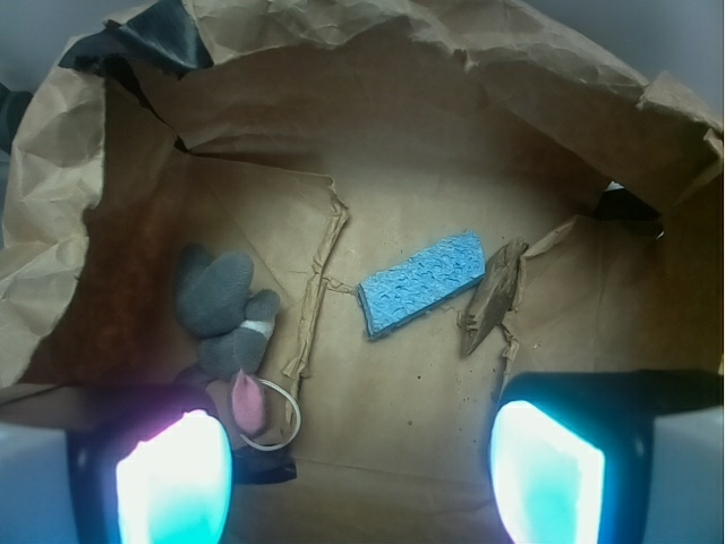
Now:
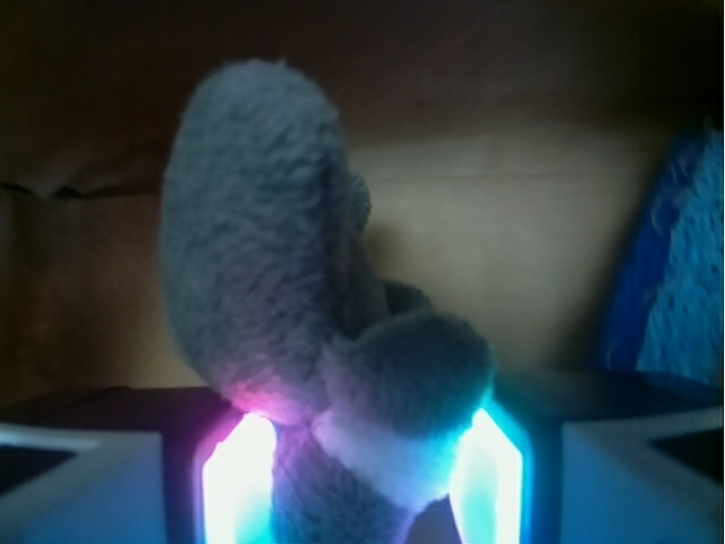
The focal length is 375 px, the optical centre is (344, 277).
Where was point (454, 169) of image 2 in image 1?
[404, 184]
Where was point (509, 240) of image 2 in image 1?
[425, 222]
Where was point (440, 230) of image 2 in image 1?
[393, 212]
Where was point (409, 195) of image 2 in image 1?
[380, 193]
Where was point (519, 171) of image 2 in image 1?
[434, 190]
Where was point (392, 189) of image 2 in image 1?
[372, 188]
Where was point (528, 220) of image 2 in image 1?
[435, 214]
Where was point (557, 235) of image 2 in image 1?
[448, 223]
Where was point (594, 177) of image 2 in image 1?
[467, 199]
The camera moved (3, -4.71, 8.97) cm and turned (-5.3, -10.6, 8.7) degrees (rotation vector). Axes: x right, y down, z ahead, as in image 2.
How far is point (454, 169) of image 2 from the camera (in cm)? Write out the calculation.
Same point in image 1: (404, 184)
Lens distortion: small
Corrected for the turn = (404, 184) rotated by (5.3, 10.6, -8.7) degrees = (462, 127)
Disparity in y = 127 - 169 = -42 px
Pixels from centre = 127 - 277 = -150 px
Depth = (focal length * move down - pixels from centre * move ahead) / disparity = (375 * (-4.71) - (-150) * 8.97) / (-42) = (-1766.25 - (-1345.5)) / (-42) = -420.75 / (-42) = 10.0 cm
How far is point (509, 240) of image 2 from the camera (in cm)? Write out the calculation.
Same point in image 1: (425, 222)
Lens distortion: small
Corrected for the turn = (425, 222) rotated by (5.3, 10.6, -8.7) degrees = (491, 163)
Disparity in y = 163 - 240 = -77 px
Pixels from centre = 163 - 277 = -114 px
Depth = (focal length * move down - pixels from centre * move ahead) / disparity = (375 * (-4.71) - (-114) * 8.97) / (-77) = (-1766.25 - (-1022.58)) / (-77) = -743.67 / (-77) = 9.7 cm
